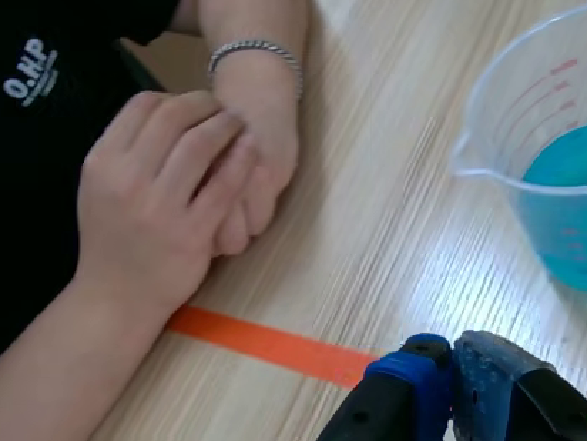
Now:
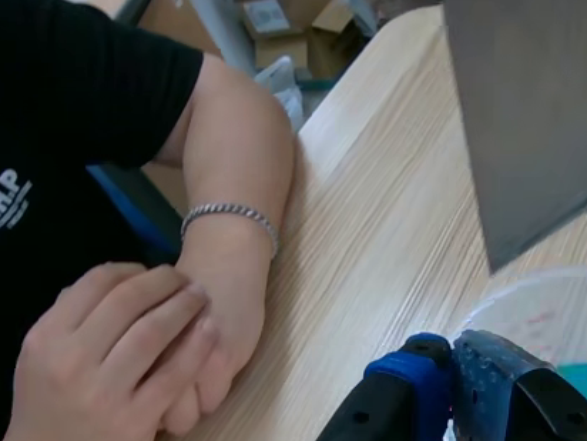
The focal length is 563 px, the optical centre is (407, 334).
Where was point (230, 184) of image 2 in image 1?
[250, 24]
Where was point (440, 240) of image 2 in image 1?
[462, 55]
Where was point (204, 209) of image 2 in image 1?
[228, 46]
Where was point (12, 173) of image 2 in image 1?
[37, 42]
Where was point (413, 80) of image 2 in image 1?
out of view
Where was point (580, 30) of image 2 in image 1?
out of view
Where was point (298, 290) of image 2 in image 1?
[327, 123]
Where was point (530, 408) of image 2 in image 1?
on the gripper
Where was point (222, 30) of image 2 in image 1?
out of view
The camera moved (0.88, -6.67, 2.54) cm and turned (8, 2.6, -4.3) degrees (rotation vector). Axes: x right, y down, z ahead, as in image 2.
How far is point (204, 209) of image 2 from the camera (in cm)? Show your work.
In image 1: (228, 46)
Lens distortion: small
With the camera's turn undone = (228, 46) rotated by (-8, -2.6, 4.3) degrees = (230, 123)
Disparity in y = 123 - 209 = -86 px
Pixels from centre = 123 - 334 = -211 px
Depth = (focal length * move down - pixels from centre * move ahead) / disparity = (563 * (-6.67) - (-211) * 2.54) / (-86) = (-3755.21 - (-535.94)) / (-86) = -3219.27 / (-86) = 37.4 cm
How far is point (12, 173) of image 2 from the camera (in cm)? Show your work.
In image 1: (37, 42)
Lens distortion: too large to triangulate
Estimated depth ≈ 42.9 cm
